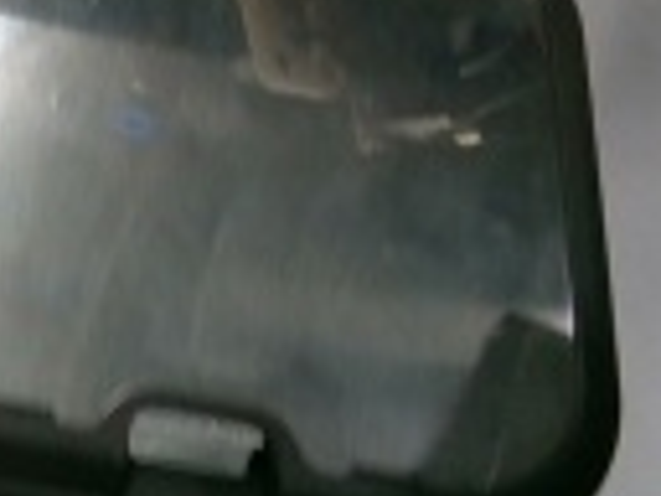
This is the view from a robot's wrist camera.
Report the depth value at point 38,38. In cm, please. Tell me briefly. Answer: The camera is separated from point 38,38 by 10.7 centimetres.
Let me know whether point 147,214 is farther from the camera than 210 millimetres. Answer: no
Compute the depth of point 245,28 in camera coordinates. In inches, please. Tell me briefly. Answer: Point 245,28 sits 4.5 inches from the camera.
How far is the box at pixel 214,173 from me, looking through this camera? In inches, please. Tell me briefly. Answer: The distance from the camera to the box at pixel 214,173 is 4.2 inches.
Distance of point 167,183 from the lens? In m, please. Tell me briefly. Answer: Measured from the camera, point 167,183 is 0.105 metres away.
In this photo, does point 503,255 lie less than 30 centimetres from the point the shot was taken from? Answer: yes
